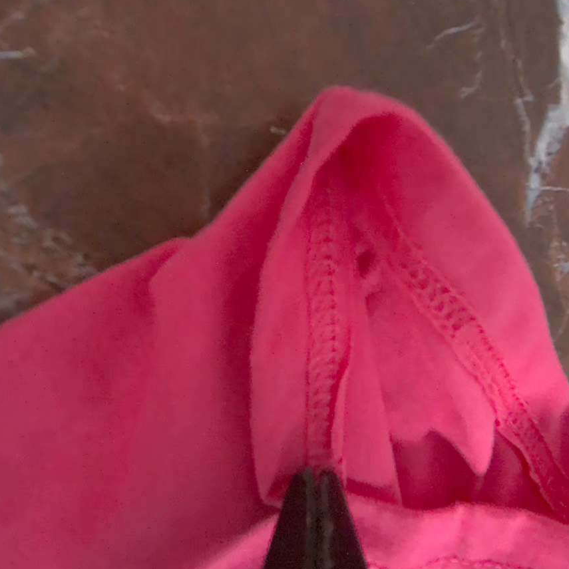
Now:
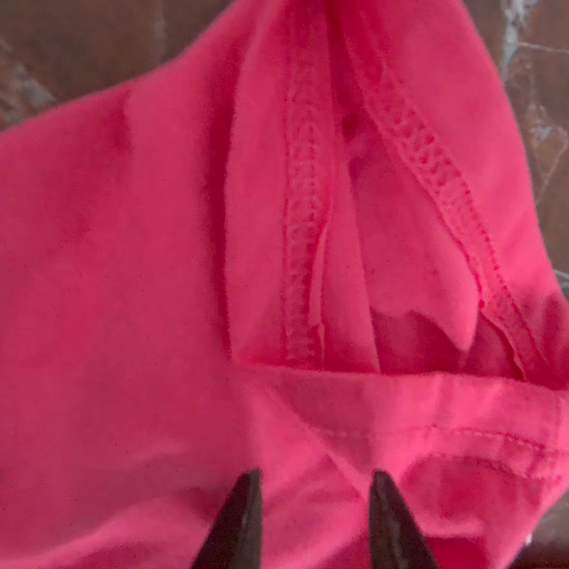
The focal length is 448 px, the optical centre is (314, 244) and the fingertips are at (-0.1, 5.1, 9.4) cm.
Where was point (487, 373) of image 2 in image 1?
[507, 498]
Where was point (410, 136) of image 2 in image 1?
[425, 288]
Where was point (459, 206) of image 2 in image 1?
[474, 344]
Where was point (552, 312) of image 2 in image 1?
out of view
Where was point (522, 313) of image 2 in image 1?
[538, 427]
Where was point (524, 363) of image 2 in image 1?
[542, 476]
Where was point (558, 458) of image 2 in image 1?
out of view
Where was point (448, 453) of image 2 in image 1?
out of view
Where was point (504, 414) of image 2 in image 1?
[527, 549]
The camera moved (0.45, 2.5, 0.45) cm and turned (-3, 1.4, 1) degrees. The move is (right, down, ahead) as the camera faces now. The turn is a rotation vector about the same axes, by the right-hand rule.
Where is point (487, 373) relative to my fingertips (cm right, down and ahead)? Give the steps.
Same point in image 1: (507, 498)
Lens distortion: small
Without the rotation = (507, 498) rotated by (3, -1.4, -1) degrees = (493, 462)
Shift in y = 462 − 373 = 89 px
Pixels from centre = 462 − 244 = 218 px
Depth = (focal length × move down − pixels from centre × move ahead) ÷ shift = (448 × 2.5 − 218 × 0.45) ÷ 89 = (1120 − 98.1) ÷ 89 = 1021.9 ÷ 89 = 11.5 cm
Right of the camera ≈ 4.4 cm
Down from the camera ≈ 3.1 cm
From the fingertips = (right, down, depth) − fingertips = (4.4, 3.1, 11.5) − (-0.1, 5.1, 9.4) = (4.5, -2.0, 2.1) cm
Between the fingers? no
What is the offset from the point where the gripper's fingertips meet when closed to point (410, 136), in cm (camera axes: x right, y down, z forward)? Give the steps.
Same point in image 1: (425, 288)
Lens distortion: small
Without the rotation = (425, 288) rotated by (3, -1.4, -1) degrees = (414, 262)
Shift in y = 262 − 136 = 126 px
Pixels from centre = 262 − 244 = 18 px
Depth = (focal length × move down − pixels from centre × move ahead) ÷ shift = (448 × 2.5 − 18 × 0.45) ÷ 126 = (1120 − 8.1) ÷ 126 = 1111.9 ÷ 126 = 8.8 cm
Right of the camera = (x − centre x) × depth ÷ focal length = (410 − 314) × 8.8 ÷ 448 = 1.9 cm
Down from the camera = (y − centre y) × depth ÷ focal length = (136 − 244) × 8.8 ÷ 448 = -2.1 cm
From the fingertips = (right, down, depth) − fingertips = (1.9, -2.1, 8.8) − (-0.1, 5.1, 9.4) = (2.0, -7.2, -0.6) cm
Between the fingers? no
